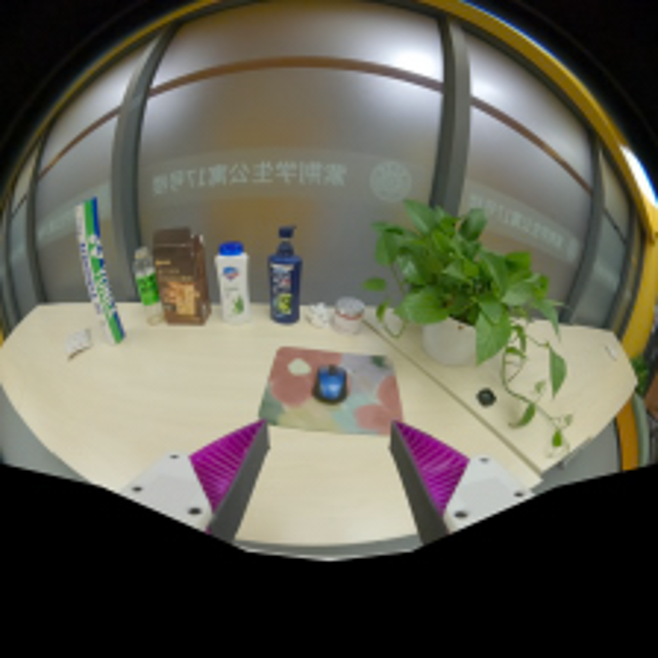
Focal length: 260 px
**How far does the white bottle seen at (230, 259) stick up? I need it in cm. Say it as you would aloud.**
Nineteen centimetres.

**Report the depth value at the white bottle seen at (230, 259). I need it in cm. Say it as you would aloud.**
Fifty-three centimetres.

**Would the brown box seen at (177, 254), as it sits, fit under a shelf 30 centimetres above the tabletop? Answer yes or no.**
Yes.

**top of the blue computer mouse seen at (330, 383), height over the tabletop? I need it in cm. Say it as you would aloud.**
Four centimetres.

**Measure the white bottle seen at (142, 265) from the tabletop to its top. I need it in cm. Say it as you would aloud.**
Twenty centimetres.

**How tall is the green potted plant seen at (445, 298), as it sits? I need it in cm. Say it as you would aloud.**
Thirty-two centimetres.

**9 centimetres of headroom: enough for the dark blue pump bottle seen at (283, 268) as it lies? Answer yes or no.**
No.

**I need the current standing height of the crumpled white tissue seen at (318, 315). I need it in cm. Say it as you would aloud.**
Three centimetres.

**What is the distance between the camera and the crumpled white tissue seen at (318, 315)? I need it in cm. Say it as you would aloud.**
Sixty-five centimetres.

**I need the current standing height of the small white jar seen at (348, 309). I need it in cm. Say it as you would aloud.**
Seven centimetres.

